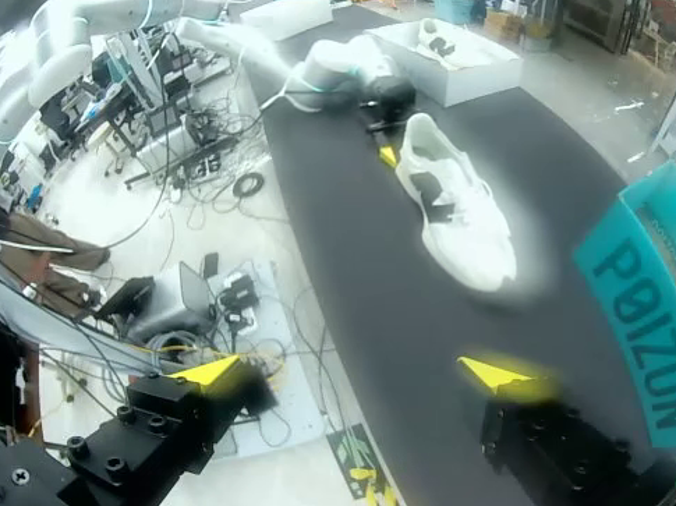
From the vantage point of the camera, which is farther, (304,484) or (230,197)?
(230,197)

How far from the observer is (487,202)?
344 mm

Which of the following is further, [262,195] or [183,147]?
[183,147]

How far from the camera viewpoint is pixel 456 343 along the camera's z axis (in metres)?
0.353

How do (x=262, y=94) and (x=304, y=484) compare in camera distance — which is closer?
(x=262, y=94)

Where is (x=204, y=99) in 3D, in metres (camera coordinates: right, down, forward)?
(-1.333, -1.499, 2.399)

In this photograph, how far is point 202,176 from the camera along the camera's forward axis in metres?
1.799

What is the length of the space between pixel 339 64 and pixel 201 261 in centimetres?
125.4

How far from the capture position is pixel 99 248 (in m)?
1.651

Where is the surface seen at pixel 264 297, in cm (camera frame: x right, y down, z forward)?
(-30.4, 18.2, 117.3)

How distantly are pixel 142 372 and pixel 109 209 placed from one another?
1886 mm

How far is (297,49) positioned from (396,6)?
3.991 meters

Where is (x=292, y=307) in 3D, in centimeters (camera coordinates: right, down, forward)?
(-19.3, 22.7, 120.8)

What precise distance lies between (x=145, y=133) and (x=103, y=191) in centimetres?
92.6

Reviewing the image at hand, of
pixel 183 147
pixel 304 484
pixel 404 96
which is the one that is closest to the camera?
pixel 404 96

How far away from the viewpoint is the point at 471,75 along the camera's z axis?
1.772 feet

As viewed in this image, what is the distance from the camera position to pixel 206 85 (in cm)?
260.8

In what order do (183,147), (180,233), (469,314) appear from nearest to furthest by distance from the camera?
(469,314) → (180,233) → (183,147)

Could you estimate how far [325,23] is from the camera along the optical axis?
1.078m

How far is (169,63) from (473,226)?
3.610 m

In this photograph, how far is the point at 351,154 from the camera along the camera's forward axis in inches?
21.97

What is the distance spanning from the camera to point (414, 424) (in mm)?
313

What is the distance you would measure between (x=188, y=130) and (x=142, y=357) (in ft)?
5.107
